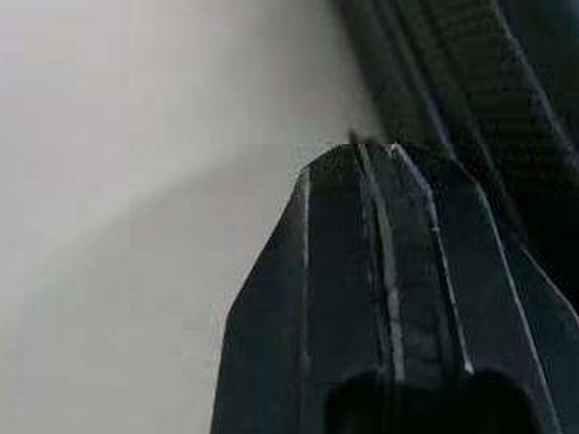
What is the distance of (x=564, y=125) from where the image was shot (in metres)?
0.07

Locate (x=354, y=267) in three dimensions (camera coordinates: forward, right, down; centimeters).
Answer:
(6.2, 0.6, 0.5)

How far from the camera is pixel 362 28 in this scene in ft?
0.38

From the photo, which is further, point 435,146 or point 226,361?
point 435,146

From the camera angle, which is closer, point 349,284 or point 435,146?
point 349,284

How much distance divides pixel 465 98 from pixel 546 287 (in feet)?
0.11

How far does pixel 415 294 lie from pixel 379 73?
60 millimetres

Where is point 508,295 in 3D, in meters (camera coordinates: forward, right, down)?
(0.060, 0.020, 0.007)

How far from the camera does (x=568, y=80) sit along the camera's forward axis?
6.9 cm

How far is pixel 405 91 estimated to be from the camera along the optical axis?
0.334 ft

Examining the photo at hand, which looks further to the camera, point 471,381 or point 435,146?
point 435,146

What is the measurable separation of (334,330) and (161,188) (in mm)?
59

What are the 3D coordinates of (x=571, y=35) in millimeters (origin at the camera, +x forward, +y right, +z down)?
(70, 32, -20)

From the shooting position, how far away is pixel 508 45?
78mm

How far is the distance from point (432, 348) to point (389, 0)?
0.221ft

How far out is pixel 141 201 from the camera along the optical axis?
108mm

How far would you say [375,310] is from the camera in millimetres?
59

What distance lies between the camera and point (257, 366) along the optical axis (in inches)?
2.24

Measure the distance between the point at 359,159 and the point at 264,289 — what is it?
23mm

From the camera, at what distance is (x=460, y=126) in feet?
0.29
